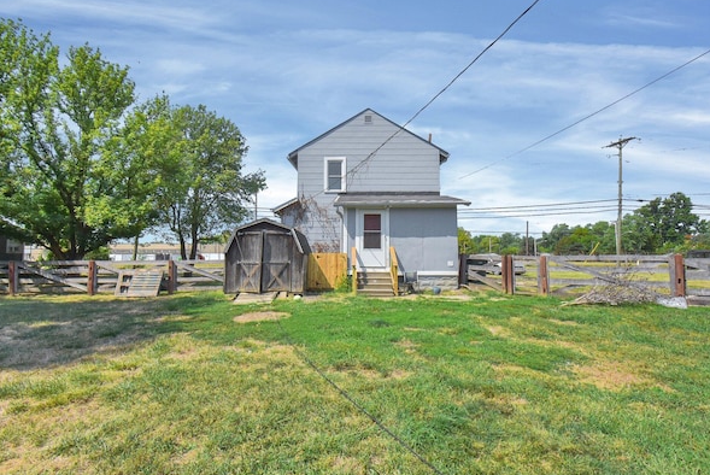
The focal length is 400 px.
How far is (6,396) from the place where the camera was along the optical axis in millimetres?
4012

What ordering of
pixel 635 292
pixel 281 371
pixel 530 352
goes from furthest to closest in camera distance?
pixel 635 292, pixel 530 352, pixel 281 371

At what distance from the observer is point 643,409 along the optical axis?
144 inches

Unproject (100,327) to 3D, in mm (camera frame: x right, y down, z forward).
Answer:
(-5023, 1771, 7758)

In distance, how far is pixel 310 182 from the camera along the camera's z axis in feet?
53.7

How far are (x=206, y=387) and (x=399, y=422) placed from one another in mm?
2085

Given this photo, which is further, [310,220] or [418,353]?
[310,220]

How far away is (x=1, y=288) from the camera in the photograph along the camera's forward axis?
14006 mm

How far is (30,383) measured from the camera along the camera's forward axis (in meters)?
4.31

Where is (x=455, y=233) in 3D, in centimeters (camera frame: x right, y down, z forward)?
(361, -15, 1447)

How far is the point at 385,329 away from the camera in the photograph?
23.1 ft

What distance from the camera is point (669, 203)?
6666 centimetres

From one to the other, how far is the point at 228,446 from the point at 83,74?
57.3ft

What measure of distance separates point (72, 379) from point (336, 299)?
310 inches

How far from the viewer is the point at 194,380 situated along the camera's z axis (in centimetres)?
437

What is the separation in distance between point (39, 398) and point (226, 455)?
8.19 ft

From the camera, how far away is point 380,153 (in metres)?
16.3

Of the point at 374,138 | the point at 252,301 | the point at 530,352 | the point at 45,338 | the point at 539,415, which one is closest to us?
the point at 539,415

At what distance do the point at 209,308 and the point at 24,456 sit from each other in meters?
7.66

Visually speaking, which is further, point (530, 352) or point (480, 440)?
point (530, 352)

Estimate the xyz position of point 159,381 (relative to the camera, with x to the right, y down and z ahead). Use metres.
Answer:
(-2.15, 1.58, 4.34)

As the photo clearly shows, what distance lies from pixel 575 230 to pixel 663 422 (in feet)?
276

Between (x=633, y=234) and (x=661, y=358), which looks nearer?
(x=661, y=358)
